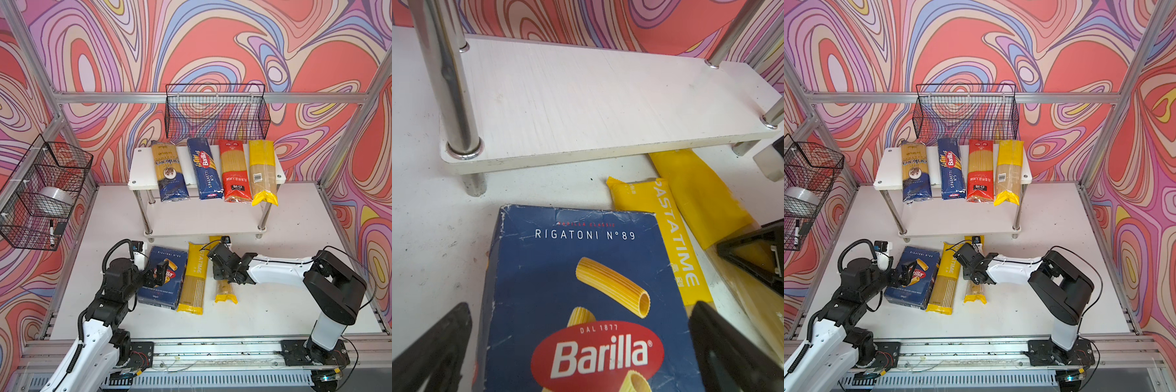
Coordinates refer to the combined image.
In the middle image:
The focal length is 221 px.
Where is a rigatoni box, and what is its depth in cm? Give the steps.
Location: (569, 287)
Edge pixels: (482, 297), (682, 297)
Size in the image = 682 - 482 = 200 px
Actual size ≈ 14.7 cm
Depth = focal length · actual size / size in the image = 221 · 14.7 / 200 = 16.2 cm
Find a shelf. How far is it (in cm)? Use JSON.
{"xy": [603, 100], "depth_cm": 29.0}
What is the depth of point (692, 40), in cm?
61.4
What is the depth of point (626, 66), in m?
0.352
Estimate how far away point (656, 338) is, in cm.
15.3
